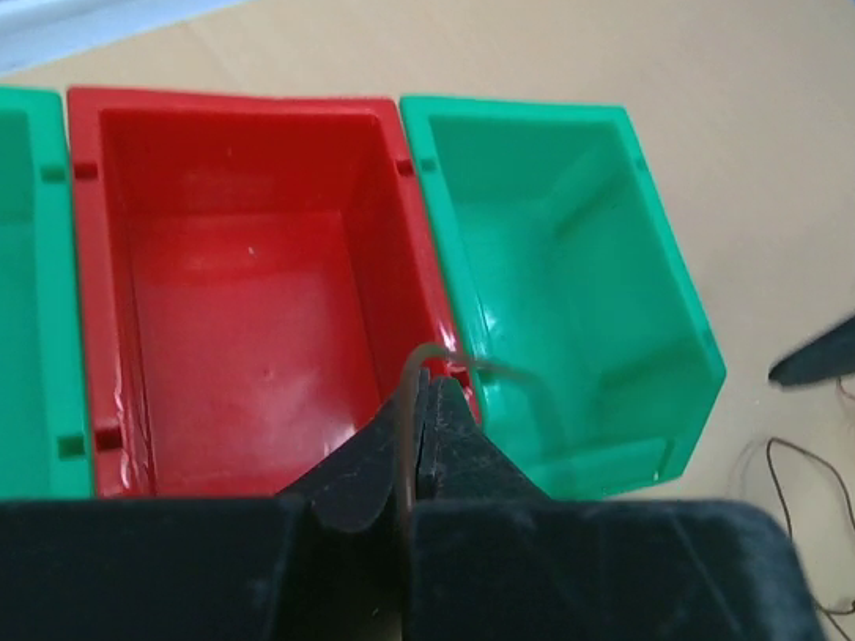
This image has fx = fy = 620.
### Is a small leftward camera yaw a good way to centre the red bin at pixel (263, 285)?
yes

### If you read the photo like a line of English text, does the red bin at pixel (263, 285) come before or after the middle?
before

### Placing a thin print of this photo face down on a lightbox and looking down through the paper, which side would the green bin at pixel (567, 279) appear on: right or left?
left

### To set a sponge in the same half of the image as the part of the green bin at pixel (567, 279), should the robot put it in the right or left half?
right

